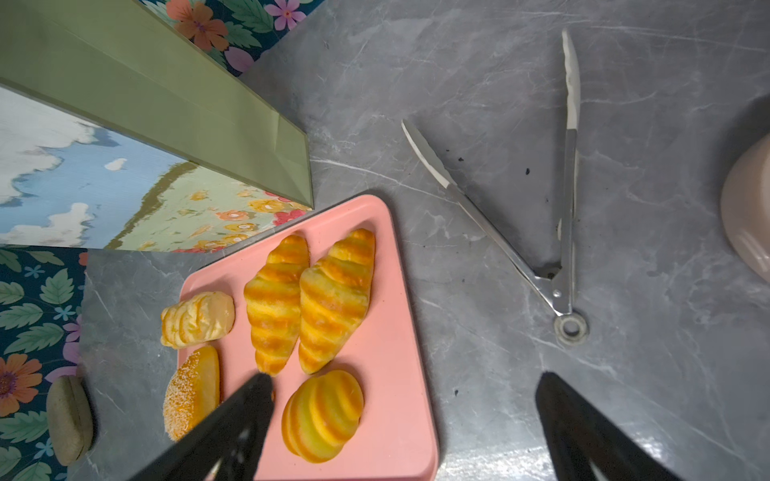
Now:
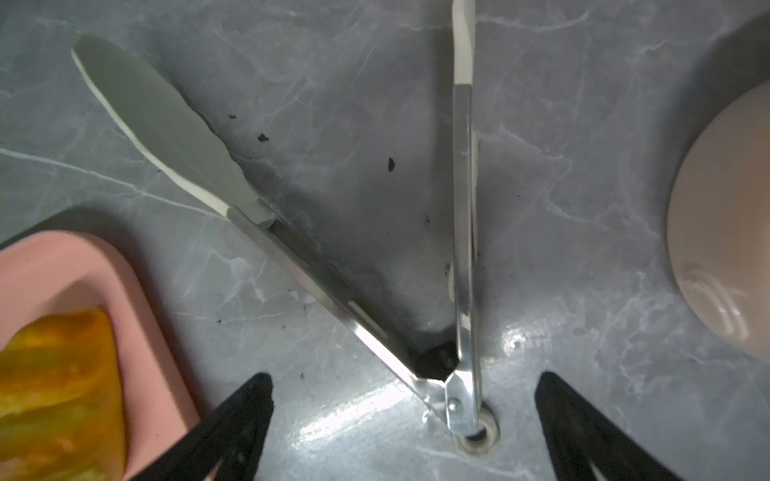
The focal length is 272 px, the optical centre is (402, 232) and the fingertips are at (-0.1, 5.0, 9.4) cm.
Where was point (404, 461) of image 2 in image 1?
[519, 343]
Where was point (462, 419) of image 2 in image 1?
[562, 303]
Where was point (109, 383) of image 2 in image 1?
[372, 266]
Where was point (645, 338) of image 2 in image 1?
[708, 283]
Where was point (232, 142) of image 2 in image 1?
[445, 161]
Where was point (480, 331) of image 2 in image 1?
[577, 266]
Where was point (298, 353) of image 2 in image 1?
[463, 268]
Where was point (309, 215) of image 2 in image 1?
[479, 196]
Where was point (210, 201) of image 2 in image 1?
[441, 180]
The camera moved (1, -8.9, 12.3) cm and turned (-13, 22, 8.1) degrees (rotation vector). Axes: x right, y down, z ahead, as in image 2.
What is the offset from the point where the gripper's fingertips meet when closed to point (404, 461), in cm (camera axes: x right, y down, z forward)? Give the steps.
In image 1: (519, 343)
Lens distortion: small
With the camera's turn undone = (519, 343) rotated by (13, -22, -8.1) degrees = (413, 261)
Parallax in y = 261 - 461 = -200 px
Pixels from centre = 261 - 232 = 29 px
Depth = (focal length * move down - pixels from centre * move ahead) / parallax = (272 * (-8.9) - 29 * 12.3) / (-200) = (-2420.8 - 356.7) / (-200) = -2777.5 / (-200) = 13.9 cm
Right of the camera ~ 0.0 cm
Down from the camera ~ 11.0 cm
From the fingertips = (right, down, depth) - fingertips = (0.0, 11.0, 13.9) - (-0.1, 5.0, 9.4) = (0.1, 6.0, 4.5) cm
Between the fingers? no
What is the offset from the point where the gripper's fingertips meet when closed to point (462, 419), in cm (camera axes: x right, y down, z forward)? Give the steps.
In image 1: (562, 303)
Lens distortion: small
With the camera's turn undone = (562, 303) rotated by (13, -22, -8.1) degrees = (443, 221)
Parallax in y = 221 - 419 = -198 px
Pixels from centre = 221 - 232 = -11 px
Depth = (focal length * move down - pixels from centre * move ahead) / parallax = (272 * (-8.9) - (-11) * 12.3) / (-198) = (-2420.8 - (-135.3)) / (-198) = -2285.5 / (-198) = 11.5 cm
Right of the camera ~ 2.5 cm
Down from the camera ~ 7.5 cm
From the fingertips = (right, down, depth) - fingertips = (2.5, 7.5, 11.5) - (-0.1, 5.0, 9.4) = (2.6, 2.5, 2.1) cm
Between the fingers? no
